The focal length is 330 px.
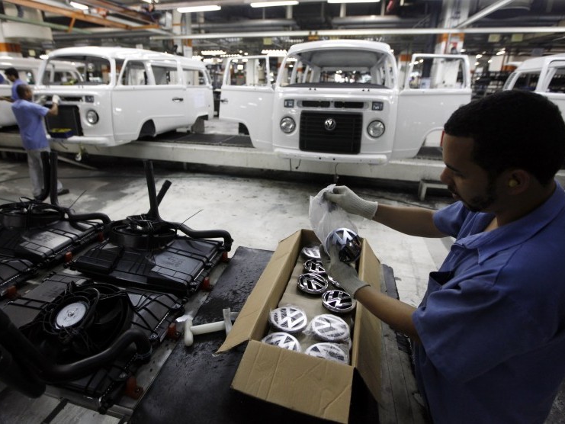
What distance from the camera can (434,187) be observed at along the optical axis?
5316 millimetres

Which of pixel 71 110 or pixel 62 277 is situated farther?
pixel 71 110

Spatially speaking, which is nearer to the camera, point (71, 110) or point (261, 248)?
point (261, 248)

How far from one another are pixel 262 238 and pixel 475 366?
9.68 ft

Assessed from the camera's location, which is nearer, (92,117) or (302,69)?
(92,117)

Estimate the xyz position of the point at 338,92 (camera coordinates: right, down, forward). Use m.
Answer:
(0.68, -1.44, 4.04)

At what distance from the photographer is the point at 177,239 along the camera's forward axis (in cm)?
232

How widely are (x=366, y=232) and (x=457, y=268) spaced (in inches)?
110

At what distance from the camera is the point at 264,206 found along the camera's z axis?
188 inches

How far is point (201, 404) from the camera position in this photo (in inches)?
49.0

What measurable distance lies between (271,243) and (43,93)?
4477mm

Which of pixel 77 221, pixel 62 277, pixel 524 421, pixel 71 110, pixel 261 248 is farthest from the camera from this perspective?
pixel 71 110

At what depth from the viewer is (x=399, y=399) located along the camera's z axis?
139cm

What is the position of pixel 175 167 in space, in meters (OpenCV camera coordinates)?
(-2.17, -0.91, 6.69)

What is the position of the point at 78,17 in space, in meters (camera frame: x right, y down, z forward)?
(-5.16, -4.92, 8.26)

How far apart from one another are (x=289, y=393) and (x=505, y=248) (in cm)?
81

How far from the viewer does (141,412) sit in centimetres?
120

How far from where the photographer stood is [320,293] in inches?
73.4

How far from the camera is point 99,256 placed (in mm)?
2042

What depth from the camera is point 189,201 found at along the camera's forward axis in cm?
484

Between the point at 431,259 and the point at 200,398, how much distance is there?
9.55 feet

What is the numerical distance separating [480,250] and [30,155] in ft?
19.0

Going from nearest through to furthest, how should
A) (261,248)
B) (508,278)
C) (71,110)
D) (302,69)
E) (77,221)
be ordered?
(508,278) → (77,221) → (261,248) → (71,110) → (302,69)
